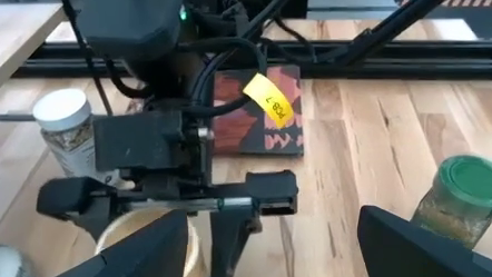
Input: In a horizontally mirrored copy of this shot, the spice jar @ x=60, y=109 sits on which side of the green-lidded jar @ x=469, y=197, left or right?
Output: right
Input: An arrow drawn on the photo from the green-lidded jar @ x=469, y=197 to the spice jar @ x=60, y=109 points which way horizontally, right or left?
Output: left
